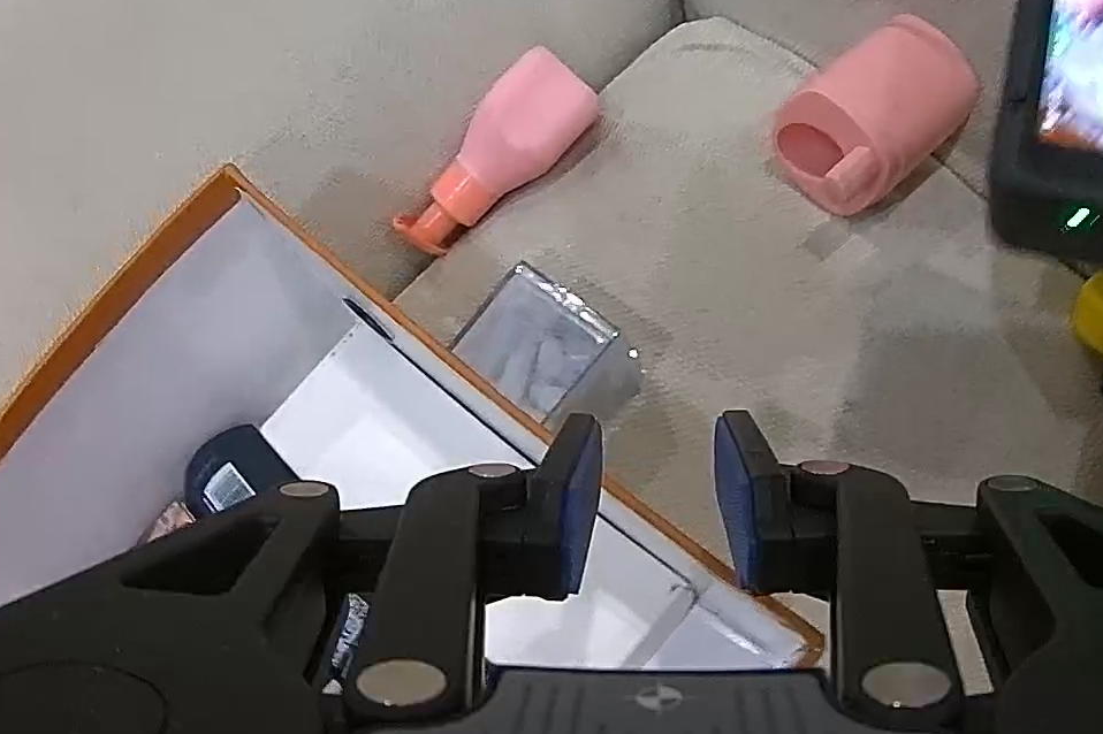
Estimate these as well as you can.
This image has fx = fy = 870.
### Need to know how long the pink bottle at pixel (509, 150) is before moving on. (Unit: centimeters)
Roughly 9.9 centimeters.

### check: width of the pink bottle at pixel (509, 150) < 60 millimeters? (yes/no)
Yes.

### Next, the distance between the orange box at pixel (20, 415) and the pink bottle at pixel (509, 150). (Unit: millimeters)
Roughly 216 millimeters.

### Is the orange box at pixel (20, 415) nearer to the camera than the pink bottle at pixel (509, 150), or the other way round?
The orange box.

